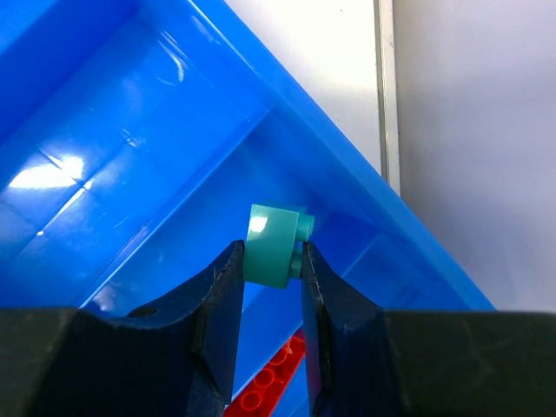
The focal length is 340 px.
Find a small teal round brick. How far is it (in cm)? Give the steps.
Position in the image: (276, 242)
Opposite edges: (270, 287), (283, 209)
Span in pixels = √((283 - 270)² + (287 - 209)²) = 79 px
Real span ≈ 3.3 cm
Distance from the camera = focal length · real span / span in pixels = 340 · 3.3 / 79 = 14.2 cm
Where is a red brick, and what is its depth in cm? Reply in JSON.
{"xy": [271, 384], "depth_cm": 21.0}
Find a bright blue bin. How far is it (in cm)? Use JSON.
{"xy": [157, 130], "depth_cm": 19.1}
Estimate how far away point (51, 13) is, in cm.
12.6
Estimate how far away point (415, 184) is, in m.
0.26
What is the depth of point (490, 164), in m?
0.19
